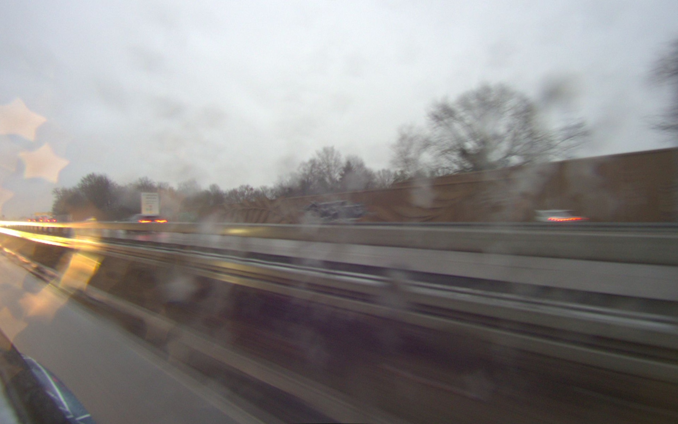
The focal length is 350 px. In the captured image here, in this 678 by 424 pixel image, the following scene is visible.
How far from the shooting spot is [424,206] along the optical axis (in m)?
22.1

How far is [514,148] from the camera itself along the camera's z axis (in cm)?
3874

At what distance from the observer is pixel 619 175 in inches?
921

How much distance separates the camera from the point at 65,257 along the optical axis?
43.2 feet

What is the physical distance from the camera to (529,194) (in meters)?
17.2

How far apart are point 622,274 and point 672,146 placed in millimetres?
26656

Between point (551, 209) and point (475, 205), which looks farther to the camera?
point (475, 205)

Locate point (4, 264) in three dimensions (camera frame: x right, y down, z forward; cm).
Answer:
(-1151, 182, 1230)

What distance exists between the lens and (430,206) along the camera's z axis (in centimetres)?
2170

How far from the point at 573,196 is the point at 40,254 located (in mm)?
32014

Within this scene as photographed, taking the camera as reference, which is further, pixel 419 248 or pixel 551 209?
pixel 419 248

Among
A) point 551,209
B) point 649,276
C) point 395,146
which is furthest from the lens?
point 395,146

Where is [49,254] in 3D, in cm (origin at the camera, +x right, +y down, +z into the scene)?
(-1169, 175, 1450)

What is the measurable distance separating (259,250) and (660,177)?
24467 mm

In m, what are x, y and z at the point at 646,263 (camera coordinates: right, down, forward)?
(1.94, 0.31, 2.19)

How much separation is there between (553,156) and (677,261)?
34.7m

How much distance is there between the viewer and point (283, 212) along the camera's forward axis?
3627cm

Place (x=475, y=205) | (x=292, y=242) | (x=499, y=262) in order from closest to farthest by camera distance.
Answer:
(x=499, y=262)
(x=292, y=242)
(x=475, y=205)

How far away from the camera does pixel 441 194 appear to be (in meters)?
21.1

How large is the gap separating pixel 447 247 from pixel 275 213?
115ft

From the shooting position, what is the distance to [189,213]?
63.4m

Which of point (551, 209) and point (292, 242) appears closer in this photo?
point (551, 209)

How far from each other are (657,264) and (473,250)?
44.0 inches
